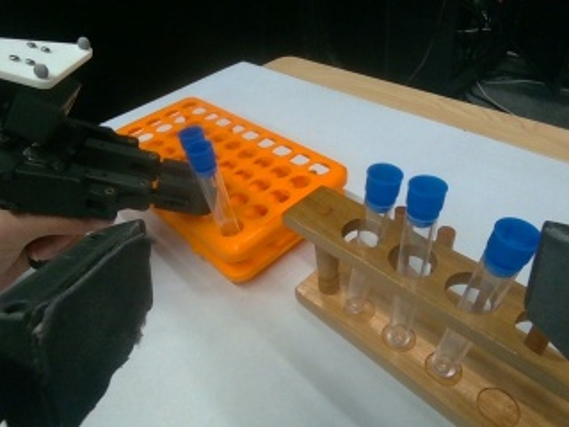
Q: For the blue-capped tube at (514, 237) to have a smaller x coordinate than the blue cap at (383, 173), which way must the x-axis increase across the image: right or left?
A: left
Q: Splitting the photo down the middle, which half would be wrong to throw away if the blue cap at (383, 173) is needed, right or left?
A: right
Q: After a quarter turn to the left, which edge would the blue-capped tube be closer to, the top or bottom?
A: top
